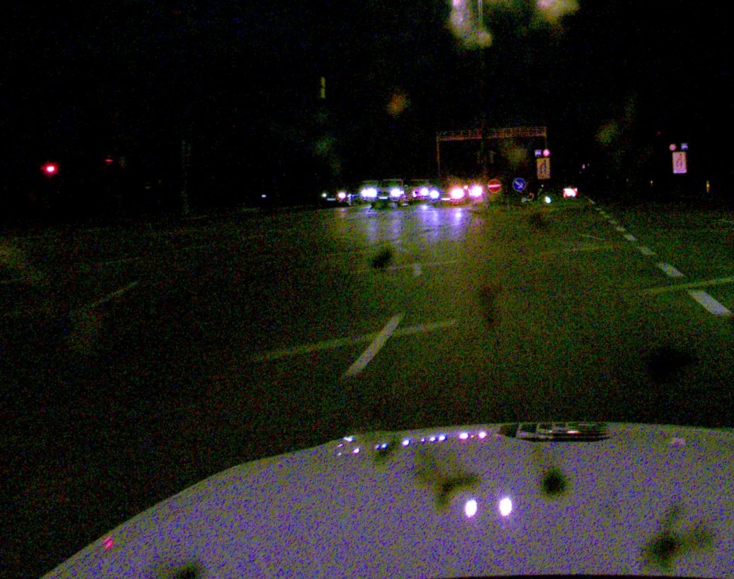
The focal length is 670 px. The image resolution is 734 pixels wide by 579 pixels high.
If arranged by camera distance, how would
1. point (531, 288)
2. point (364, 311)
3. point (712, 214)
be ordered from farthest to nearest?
point (712, 214) > point (531, 288) > point (364, 311)

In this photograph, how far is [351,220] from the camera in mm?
27267

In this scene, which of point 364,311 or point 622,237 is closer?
point 364,311

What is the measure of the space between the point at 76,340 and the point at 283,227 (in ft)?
55.4

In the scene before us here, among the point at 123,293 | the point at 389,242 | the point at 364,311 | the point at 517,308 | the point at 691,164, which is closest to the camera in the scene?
the point at 517,308

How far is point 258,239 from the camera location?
65.8ft

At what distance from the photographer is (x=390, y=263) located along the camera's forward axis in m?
13.0

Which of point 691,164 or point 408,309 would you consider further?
point 691,164

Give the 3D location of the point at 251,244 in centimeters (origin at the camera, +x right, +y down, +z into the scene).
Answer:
(-280, -121, 1854)

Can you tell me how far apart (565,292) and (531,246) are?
6320mm

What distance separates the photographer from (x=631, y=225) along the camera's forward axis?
64.0ft

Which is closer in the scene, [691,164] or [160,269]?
[160,269]

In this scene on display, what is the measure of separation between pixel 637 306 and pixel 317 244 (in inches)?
435

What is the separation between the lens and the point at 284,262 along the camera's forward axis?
13746mm

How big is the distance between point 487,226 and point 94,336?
15.3 metres

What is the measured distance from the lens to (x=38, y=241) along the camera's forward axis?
21905mm

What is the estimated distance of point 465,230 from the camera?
65.5 ft

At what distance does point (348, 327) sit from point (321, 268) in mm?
5251

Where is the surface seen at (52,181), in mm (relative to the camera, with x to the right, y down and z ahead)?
(-19550, -7289, 49422)

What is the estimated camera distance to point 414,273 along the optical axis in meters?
11.4

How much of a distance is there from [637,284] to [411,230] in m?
12.2

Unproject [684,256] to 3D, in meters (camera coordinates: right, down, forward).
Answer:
(5.86, -0.48, 11.63)

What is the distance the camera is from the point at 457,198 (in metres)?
39.5
